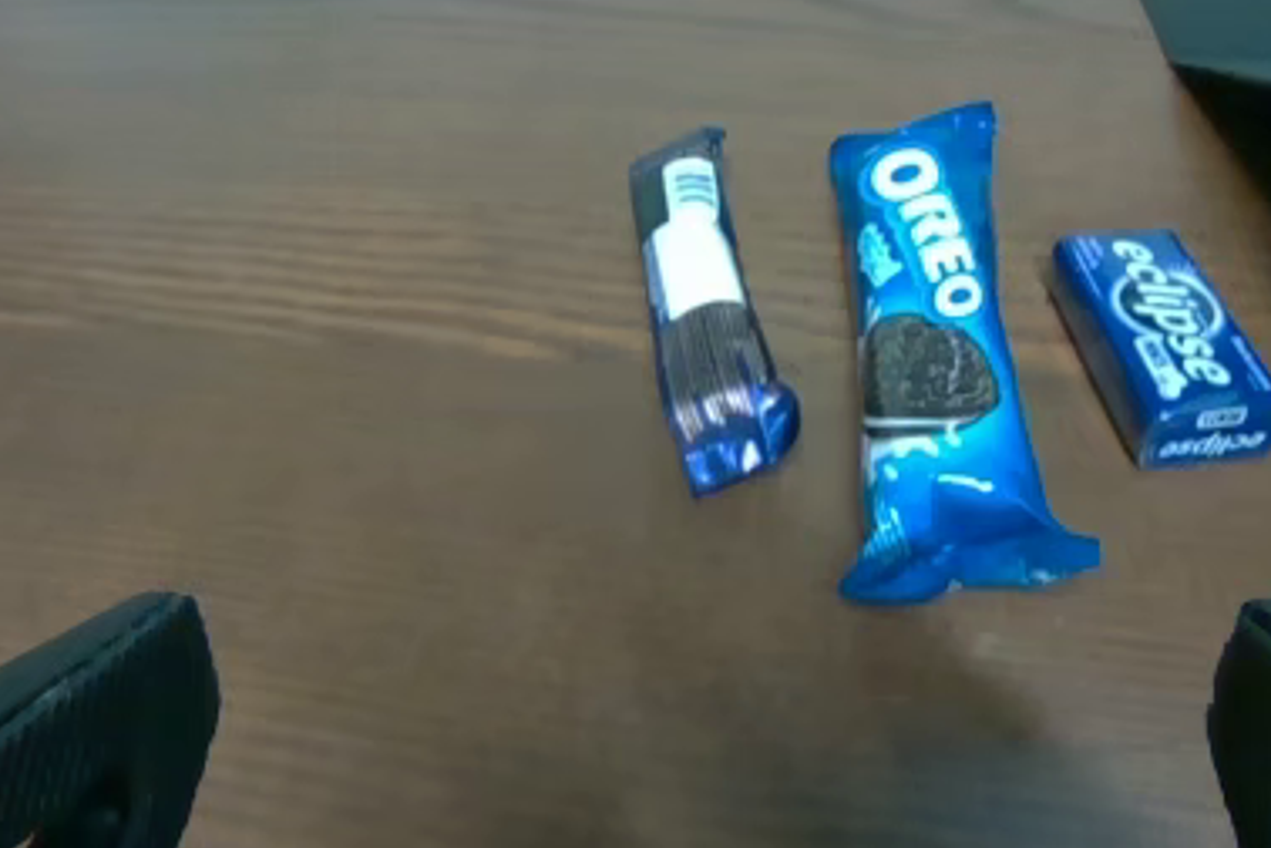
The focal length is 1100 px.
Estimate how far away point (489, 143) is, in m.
0.427
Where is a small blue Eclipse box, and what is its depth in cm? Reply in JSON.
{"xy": [1178, 371], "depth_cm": 29.3}
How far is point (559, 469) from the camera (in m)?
0.303
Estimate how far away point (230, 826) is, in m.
0.232
